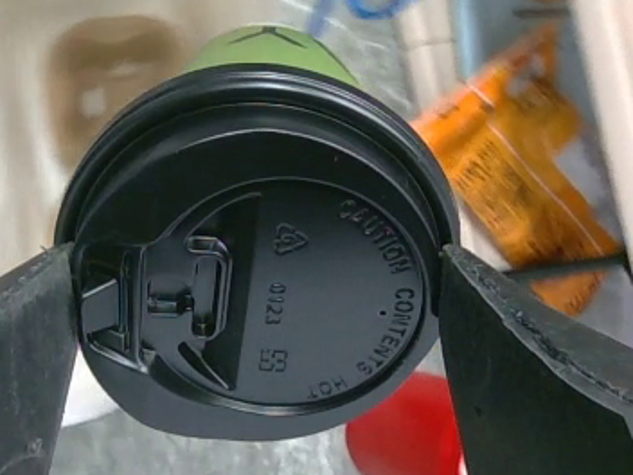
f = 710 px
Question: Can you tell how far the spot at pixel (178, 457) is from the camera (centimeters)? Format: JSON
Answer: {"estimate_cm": 57.2}

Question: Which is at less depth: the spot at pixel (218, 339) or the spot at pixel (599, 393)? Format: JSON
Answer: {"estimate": "spot at pixel (599, 393)"}

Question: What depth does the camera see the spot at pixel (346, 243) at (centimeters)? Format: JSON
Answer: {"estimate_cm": 13.9}

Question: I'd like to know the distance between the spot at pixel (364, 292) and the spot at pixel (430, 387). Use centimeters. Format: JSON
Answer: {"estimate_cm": 47.3}

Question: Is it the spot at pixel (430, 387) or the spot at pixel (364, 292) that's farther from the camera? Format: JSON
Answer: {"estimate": "spot at pixel (430, 387)"}

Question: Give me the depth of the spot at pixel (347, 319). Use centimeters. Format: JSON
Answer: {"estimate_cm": 14.6}

